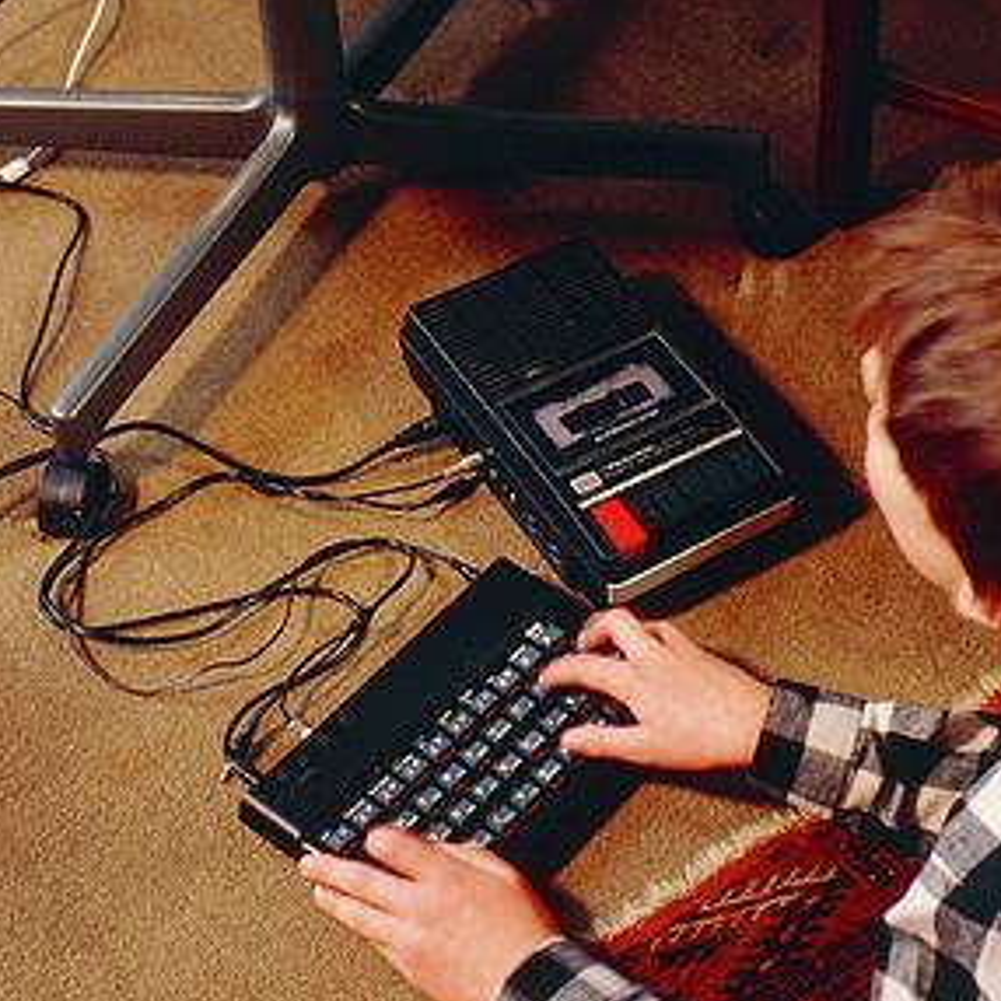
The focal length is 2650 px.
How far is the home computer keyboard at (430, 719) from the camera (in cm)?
167.8
